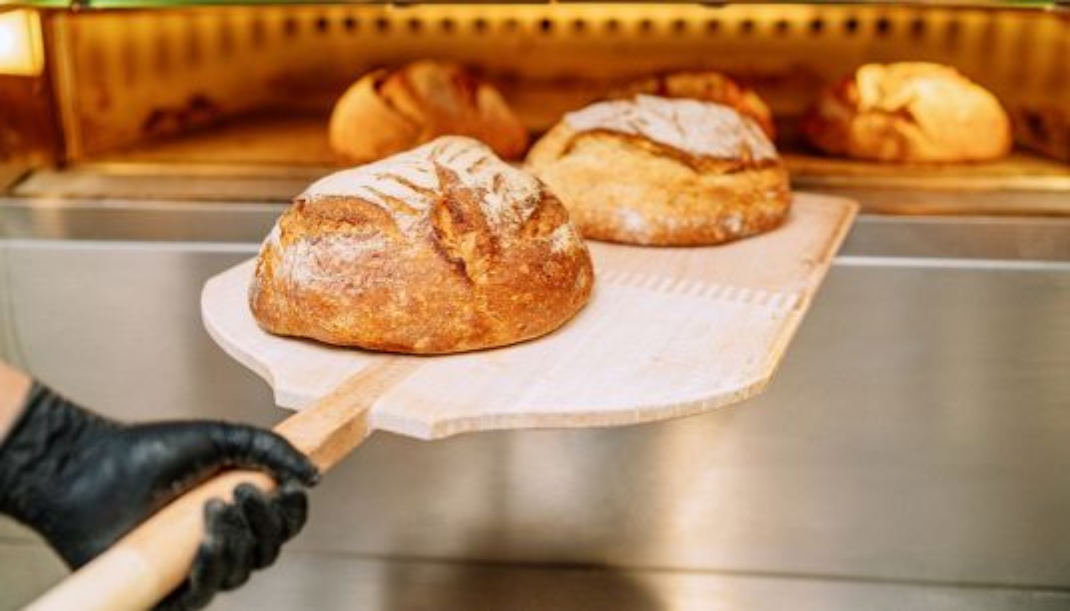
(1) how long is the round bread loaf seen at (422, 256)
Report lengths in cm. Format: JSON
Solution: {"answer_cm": 24.0}
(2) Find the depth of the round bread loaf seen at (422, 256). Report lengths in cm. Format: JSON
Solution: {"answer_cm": 117.1}
